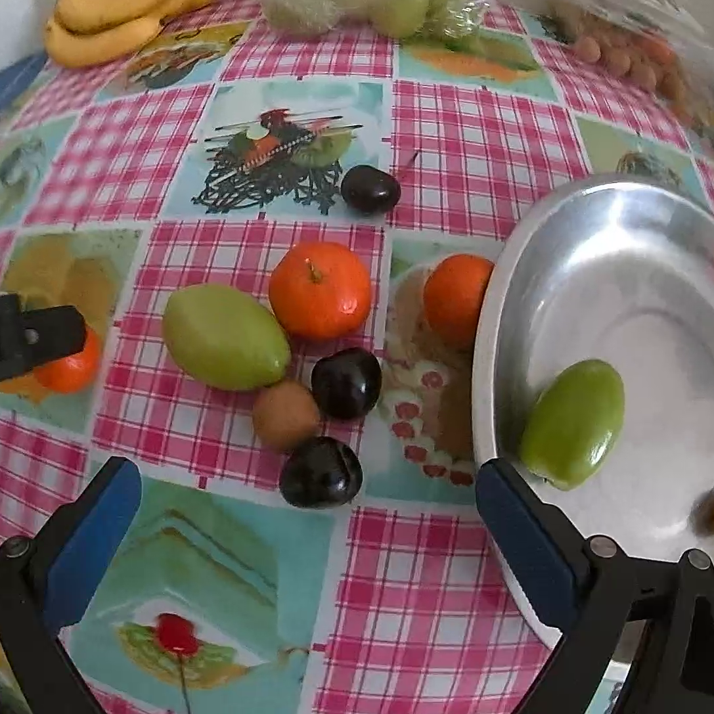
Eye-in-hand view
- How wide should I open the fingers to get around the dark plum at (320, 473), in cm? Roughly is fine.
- Approx. 3 centimeters.
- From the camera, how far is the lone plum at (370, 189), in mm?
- Approx. 174 millimeters.
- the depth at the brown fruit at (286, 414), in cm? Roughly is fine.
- Approx. 14 centimeters.
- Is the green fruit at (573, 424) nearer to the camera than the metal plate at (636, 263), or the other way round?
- The green fruit.
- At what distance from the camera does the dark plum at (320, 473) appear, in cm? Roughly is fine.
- Approx. 13 centimeters.
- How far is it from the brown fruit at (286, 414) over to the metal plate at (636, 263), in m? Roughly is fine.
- Approx. 0.20 meters.
